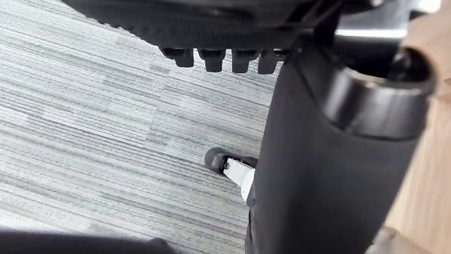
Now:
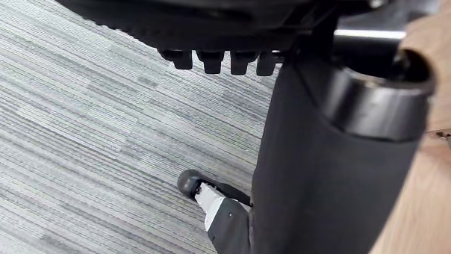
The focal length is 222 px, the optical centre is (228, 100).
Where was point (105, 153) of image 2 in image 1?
[133, 143]
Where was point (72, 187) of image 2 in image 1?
[109, 178]
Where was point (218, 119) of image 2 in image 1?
[233, 97]
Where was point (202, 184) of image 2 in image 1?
[229, 160]
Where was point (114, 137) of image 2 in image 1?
[138, 126]
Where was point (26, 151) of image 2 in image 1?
[59, 151]
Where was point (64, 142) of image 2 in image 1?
[93, 138]
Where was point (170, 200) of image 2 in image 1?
[200, 178]
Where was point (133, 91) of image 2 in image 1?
[147, 80]
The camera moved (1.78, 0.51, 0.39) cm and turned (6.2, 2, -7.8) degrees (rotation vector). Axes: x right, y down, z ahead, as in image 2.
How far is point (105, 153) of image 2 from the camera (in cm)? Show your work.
Same point in image 1: (133, 143)
Lens distortion: small
Corrected for the turn = (133, 143) rotated by (-6.2, -2, 7.8) degrees = (114, 155)
Disparity in x = 114 − 105 = 9 px, too small to triangulate
Estimated depth ≈ 49.8 cm
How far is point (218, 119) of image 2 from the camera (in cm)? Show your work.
Same point in image 1: (233, 97)
Lens distortion: small
Corrected for the turn = (233, 97) rotated by (-6.2, -2, 7.8) degrees = (224, 121)
Disparity in x = 224 − 218 = 6 px, too small to triangulate
Estimated depth ≈ 54.0 cm
